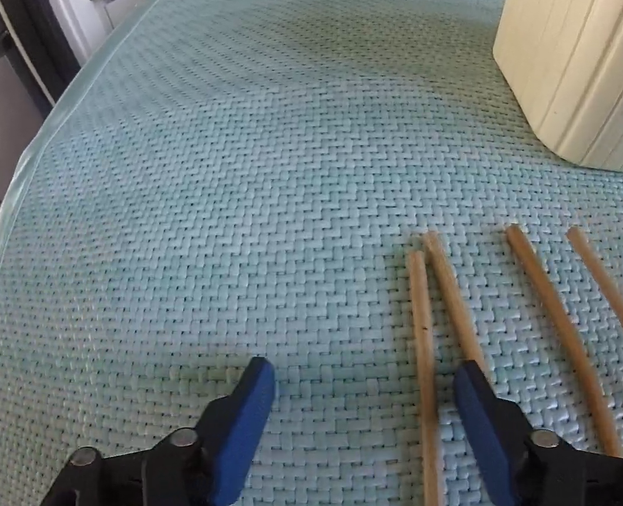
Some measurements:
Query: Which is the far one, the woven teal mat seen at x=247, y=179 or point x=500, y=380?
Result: My answer is the woven teal mat seen at x=247, y=179.
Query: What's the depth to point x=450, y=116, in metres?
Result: Point x=450, y=116 sits about 0.173 metres away.
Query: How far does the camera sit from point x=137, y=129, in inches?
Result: About 7.9 inches from the camera.
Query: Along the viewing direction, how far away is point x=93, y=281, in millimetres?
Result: Looks like 151 millimetres.
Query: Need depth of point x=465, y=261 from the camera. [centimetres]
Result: Around 13.4 centimetres.
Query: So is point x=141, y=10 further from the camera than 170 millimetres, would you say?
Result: Yes
